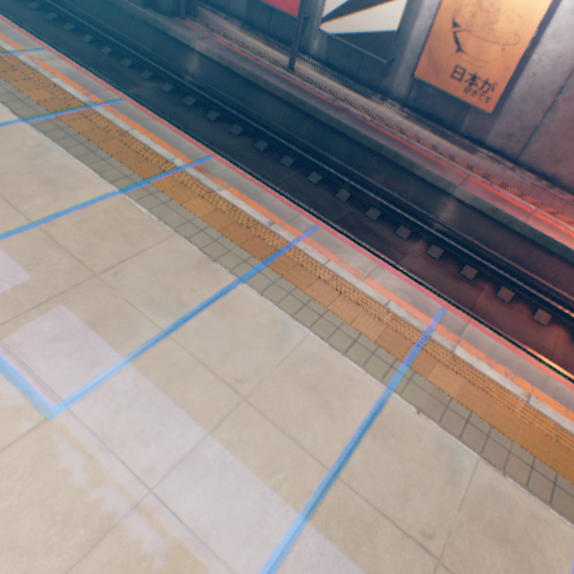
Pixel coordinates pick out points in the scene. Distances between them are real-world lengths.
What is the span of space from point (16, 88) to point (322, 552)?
11128 millimetres

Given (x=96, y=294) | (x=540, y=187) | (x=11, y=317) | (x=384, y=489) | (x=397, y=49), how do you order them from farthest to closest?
(x=397, y=49) > (x=540, y=187) > (x=96, y=294) > (x=11, y=317) > (x=384, y=489)

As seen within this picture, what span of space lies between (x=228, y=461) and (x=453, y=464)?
3.01 meters

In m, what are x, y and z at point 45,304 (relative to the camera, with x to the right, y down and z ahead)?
(-3.33, 0.22, 6.35)

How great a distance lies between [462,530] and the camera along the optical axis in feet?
17.0

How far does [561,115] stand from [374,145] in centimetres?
523

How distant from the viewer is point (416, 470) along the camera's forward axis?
220 inches

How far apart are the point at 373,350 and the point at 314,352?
3.27ft

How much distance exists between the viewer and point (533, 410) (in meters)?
6.56

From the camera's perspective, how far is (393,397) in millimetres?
6271

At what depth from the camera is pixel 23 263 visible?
6.76m

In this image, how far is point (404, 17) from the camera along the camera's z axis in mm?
11770

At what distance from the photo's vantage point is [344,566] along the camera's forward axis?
4747mm

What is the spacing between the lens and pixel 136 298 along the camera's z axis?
668 cm

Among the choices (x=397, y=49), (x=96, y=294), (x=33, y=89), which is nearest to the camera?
(x=96, y=294)

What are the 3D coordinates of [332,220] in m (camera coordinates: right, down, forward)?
(1.23, -1.76, 11.03)

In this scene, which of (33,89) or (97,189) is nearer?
(97,189)

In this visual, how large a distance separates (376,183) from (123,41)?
36.9 feet

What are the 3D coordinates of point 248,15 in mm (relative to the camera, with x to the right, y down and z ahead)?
(-1388, -10189, 15710)

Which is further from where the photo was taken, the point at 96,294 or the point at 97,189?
the point at 97,189

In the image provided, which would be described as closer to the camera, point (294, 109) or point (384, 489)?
point (384, 489)

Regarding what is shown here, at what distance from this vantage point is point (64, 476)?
16.2ft

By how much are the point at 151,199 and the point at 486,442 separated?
7.12 metres
